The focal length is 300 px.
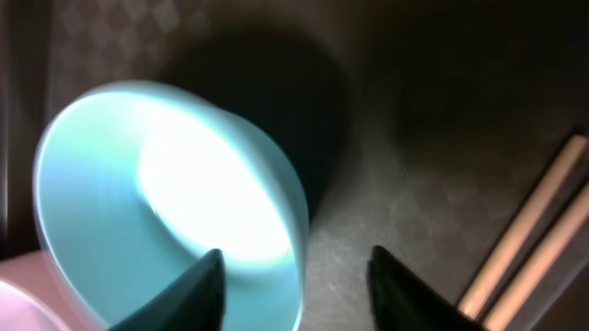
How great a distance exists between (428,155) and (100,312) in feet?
0.511

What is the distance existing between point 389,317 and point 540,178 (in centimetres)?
9.1

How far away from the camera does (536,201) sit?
0.121 m

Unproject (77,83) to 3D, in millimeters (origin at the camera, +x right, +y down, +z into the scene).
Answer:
(-118, -45, 163)

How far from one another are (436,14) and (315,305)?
14.8cm

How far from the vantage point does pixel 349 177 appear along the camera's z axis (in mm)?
138

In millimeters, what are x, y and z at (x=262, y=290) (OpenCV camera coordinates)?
(-13, 58, 137)

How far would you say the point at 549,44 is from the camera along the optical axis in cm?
10.7

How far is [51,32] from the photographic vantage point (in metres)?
0.157

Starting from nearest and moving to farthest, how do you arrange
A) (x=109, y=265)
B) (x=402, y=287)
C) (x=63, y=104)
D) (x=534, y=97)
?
(x=402, y=287), (x=534, y=97), (x=109, y=265), (x=63, y=104)

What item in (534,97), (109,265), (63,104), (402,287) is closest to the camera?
(402,287)

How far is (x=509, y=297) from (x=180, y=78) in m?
0.184

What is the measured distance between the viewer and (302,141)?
14.0 cm

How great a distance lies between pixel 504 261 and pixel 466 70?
0.084 metres

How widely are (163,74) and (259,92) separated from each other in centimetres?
5.2

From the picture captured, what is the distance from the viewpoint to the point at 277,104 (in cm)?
13.8

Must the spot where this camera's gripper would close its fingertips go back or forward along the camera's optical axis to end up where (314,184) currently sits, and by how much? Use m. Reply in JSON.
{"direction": "forward", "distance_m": 0.048}

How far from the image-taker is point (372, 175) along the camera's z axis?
0.444 feet

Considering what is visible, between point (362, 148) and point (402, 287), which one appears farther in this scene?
point (362, 148)

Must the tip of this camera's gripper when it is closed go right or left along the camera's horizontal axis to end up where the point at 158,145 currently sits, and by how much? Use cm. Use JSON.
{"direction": "left", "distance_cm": 5.9}

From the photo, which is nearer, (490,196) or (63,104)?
(490,196)

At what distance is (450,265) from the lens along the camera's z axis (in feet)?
0.448

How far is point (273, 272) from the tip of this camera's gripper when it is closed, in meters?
0.044

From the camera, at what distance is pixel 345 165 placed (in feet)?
0.450

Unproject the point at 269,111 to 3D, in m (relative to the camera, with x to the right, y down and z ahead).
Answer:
(-0.011, -0.025, 0.140)

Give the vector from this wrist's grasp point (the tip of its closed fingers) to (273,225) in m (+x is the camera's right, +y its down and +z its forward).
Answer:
(-0.008, -0.007, 0.038)

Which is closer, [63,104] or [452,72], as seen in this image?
[452,72]
